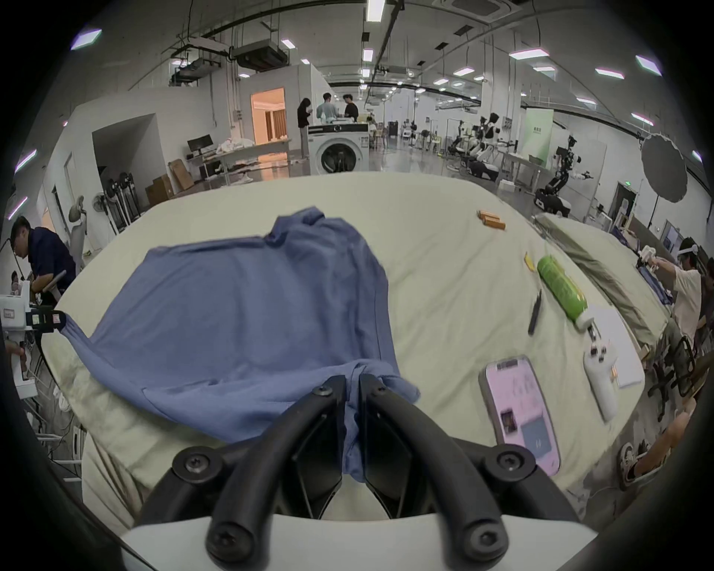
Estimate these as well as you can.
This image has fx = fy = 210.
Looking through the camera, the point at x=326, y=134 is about 65.4 inches away.
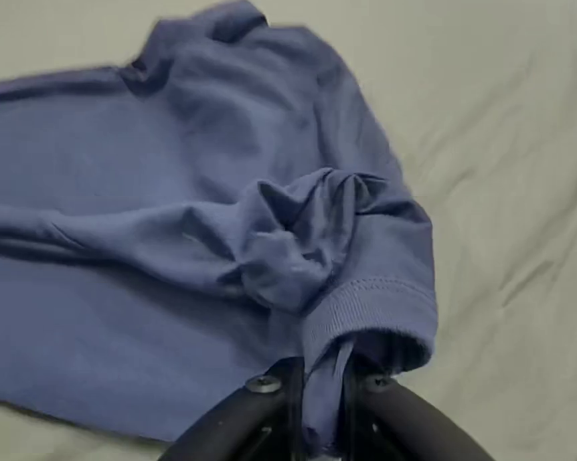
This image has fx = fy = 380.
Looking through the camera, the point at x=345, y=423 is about 3.5 inches away.
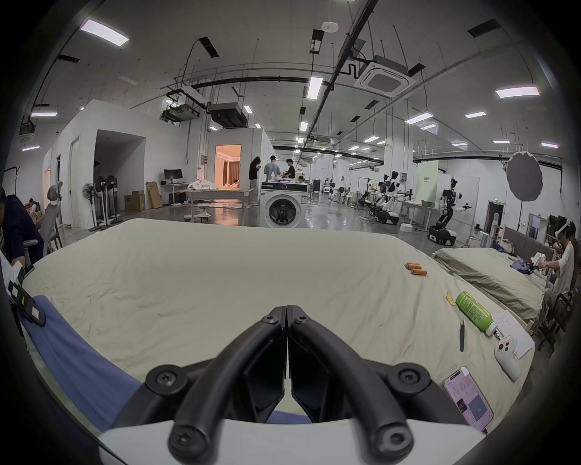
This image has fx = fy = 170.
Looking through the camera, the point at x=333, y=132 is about 315.1 inches away.
